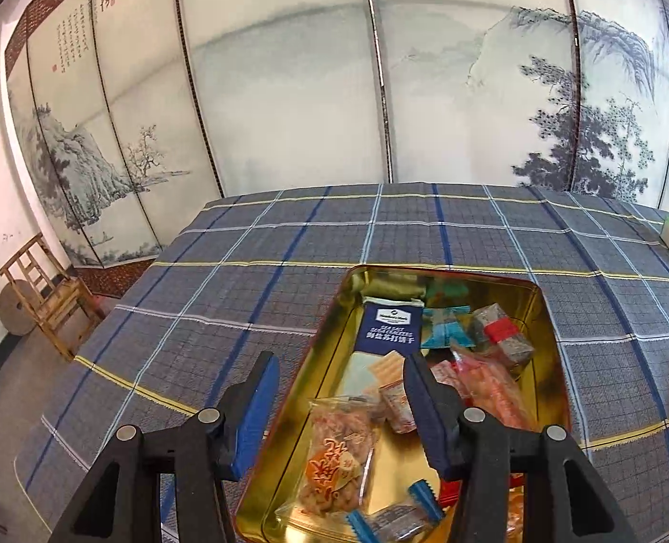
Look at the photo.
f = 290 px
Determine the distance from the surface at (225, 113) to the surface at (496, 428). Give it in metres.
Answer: 0.840 metres.
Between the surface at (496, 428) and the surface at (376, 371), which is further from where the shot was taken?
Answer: The surface at (376, 371).
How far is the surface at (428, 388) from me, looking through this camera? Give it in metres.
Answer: 0.085 metres.
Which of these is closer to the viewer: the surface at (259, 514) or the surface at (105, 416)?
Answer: The surface at (259, 514).
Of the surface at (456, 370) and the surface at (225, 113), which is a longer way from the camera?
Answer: The surface at (225, 113).
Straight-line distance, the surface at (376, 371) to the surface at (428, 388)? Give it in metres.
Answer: 0.132 metres.
